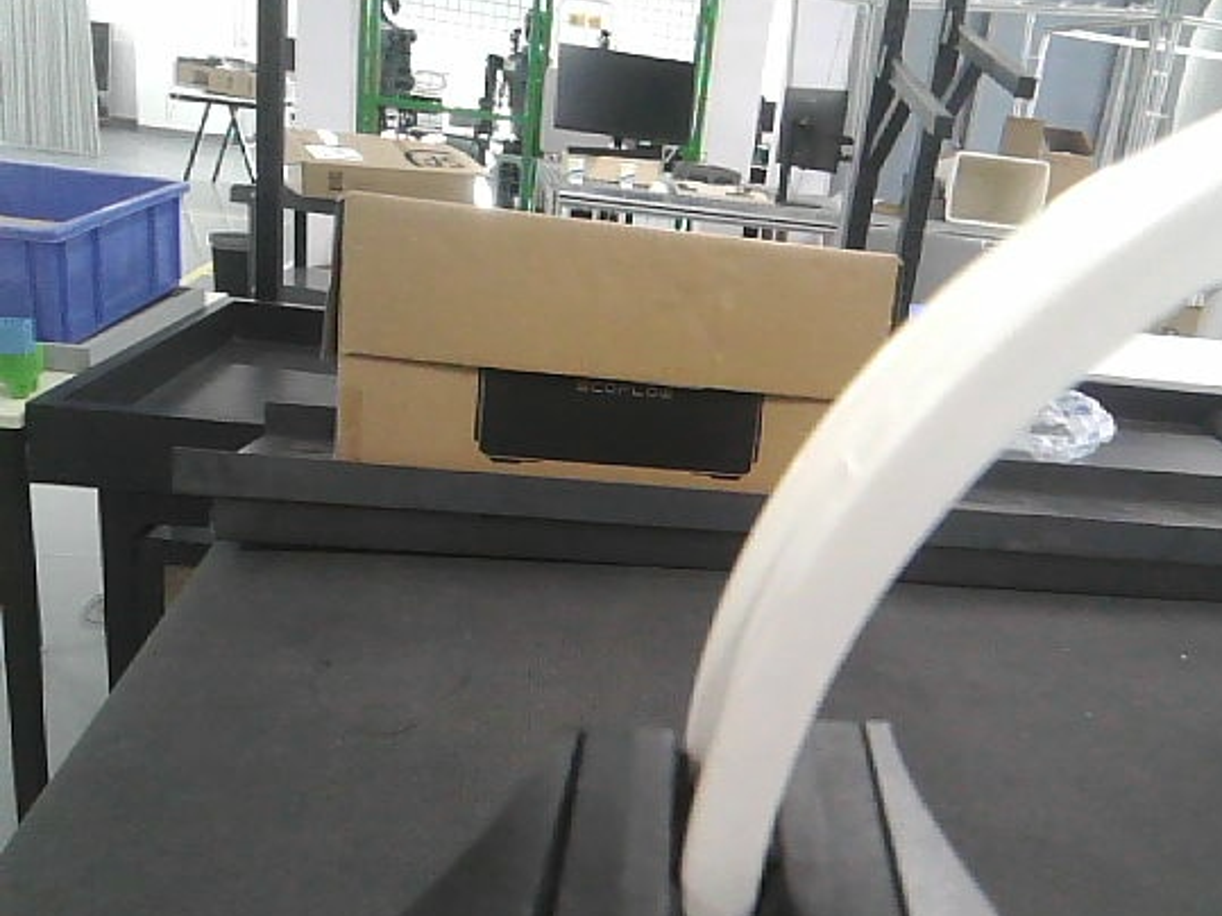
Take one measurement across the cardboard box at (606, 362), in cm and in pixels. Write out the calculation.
Physical size ≈ 21.3 cm
Opposite edges: (593, 478), (623, 224)
Size in pixels = √((623 - 593)² + (478 - 224)²) = 256 px
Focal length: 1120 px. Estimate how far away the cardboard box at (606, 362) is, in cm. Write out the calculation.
Depth = focal length × physical size / size in pixels = 1120 × 21.3 / 256 = 93.2 cm
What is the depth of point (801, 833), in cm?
8.8
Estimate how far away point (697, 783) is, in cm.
9.0
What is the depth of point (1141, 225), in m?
0.078
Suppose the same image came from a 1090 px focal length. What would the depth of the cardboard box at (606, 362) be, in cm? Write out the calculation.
Depth = focal length × physical size / size in pixels = 1090 × 21.3 / 256 = 90.7 cm
